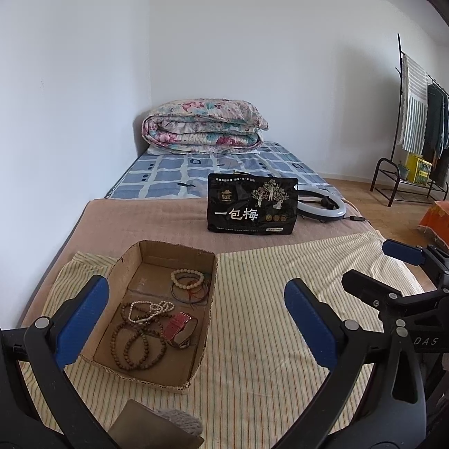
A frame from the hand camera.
1. Which vertical edge of the picture, left or right, is nearest to the shallow cardboard box at (141, 276)?
Left
2. To get the shallow cardboard box at (141, 276) out of the picture by the shortest sideways route, do I slide it left or right?
Left
